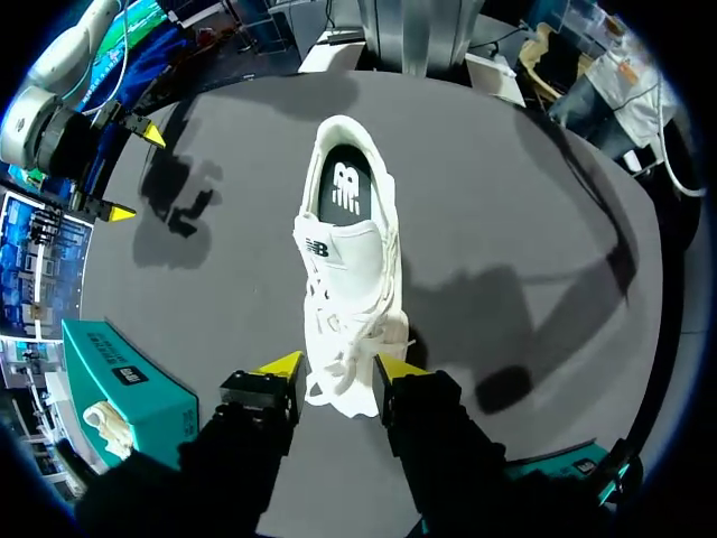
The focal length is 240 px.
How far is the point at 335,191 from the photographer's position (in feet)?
0.813

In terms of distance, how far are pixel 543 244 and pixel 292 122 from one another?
16.59 inches

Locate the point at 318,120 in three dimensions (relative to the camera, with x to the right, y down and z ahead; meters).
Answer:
(-0.050, -0.231, 0.318)

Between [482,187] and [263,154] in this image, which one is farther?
[263,154]

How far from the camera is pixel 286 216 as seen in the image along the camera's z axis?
0.299 m

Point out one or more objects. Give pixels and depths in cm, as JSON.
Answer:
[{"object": "insole", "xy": [344, 185], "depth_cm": 24.8}]

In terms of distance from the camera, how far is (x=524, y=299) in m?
0.243

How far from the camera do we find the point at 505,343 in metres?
0.239

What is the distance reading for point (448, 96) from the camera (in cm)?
29.8

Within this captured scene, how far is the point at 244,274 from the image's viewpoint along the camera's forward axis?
29.5 centimetres

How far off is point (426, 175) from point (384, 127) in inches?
3.93

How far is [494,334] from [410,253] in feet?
0.481

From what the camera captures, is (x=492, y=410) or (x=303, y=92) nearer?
(x=492, y=410)

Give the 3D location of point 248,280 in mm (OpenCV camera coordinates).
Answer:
(-135, 16, 293)

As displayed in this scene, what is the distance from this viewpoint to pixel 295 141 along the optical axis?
0.317m

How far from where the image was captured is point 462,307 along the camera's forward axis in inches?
10.01

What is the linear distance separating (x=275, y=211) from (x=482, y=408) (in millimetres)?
379

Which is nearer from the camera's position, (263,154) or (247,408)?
(247,408)
